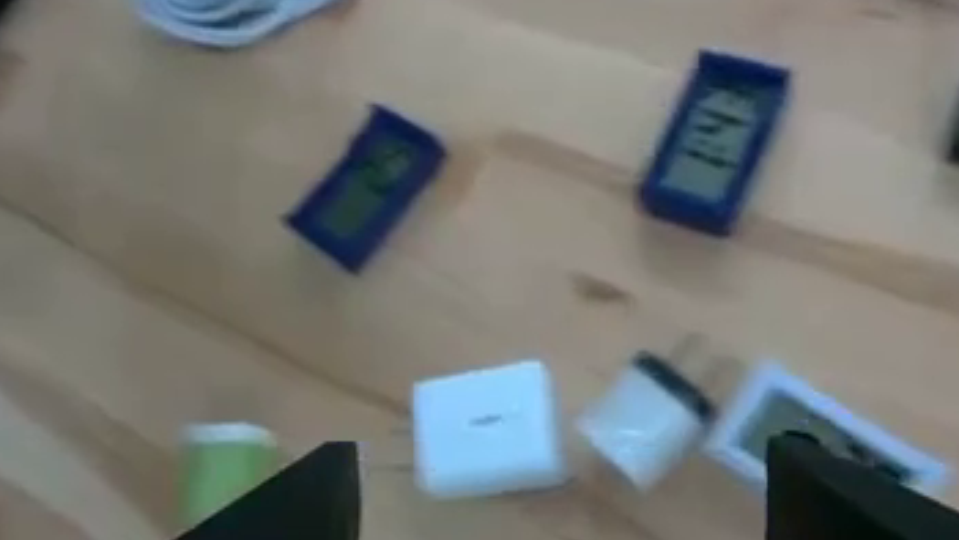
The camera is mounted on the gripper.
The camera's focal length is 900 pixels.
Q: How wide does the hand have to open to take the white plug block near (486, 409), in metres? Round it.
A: 0.05 m
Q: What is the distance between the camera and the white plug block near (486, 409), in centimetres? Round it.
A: 29 cm
